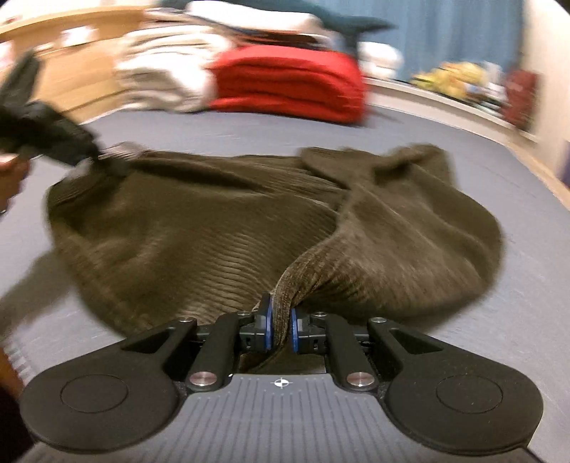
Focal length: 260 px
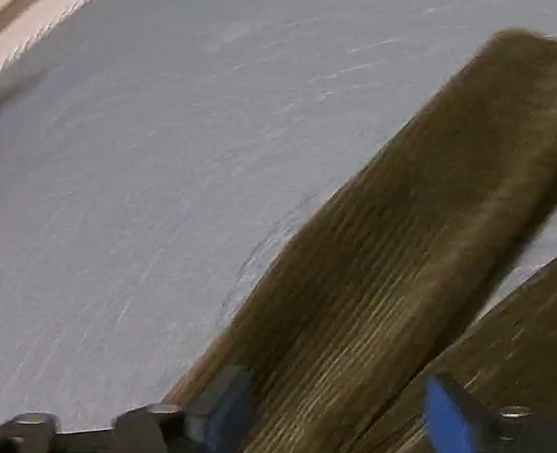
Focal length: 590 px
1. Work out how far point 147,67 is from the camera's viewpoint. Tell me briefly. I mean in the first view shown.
34.1 in.
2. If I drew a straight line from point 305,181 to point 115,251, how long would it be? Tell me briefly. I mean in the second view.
Close to 7.4 in.
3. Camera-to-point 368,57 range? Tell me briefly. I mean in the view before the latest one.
43.6 in.
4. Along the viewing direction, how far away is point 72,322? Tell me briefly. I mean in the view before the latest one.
About 7.6 in from the camera.
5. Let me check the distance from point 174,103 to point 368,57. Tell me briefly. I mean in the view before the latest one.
Straight line: 38.7 in.
